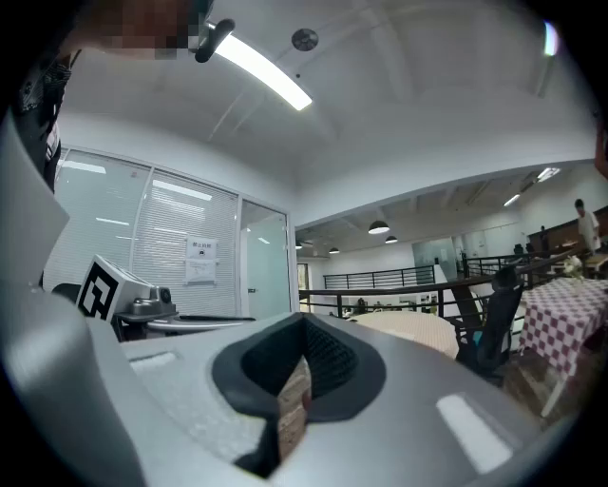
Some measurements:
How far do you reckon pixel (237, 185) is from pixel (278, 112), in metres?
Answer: 1.444
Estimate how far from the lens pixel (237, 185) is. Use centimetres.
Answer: 191.6
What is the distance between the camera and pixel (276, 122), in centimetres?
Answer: 206.4
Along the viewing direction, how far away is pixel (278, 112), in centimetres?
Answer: 188.6
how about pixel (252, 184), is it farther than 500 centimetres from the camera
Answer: No.
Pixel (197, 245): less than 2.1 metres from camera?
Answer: Yes.
